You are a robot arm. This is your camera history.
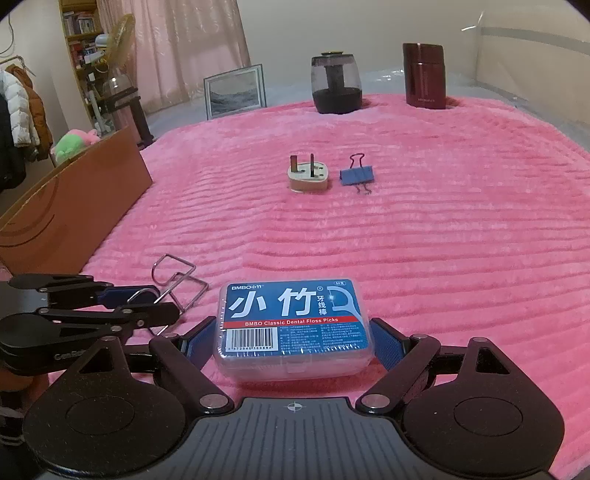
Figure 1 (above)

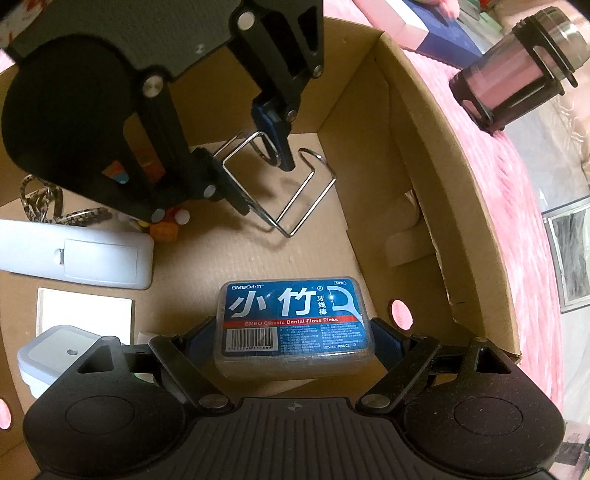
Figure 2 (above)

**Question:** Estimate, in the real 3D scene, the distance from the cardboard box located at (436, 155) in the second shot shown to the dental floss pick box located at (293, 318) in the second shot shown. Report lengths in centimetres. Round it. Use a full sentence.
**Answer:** The estimated distance from the dental floss pick box located at (293, 318) in the second shot shown to the cardboard box located at (436, 155) in the second shot shown is 10cm.

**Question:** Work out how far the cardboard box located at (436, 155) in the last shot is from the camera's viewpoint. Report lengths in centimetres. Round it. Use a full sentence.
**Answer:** The camera sees the cardboard box located at (436, 155) in the last shot at a depth of 11cm.

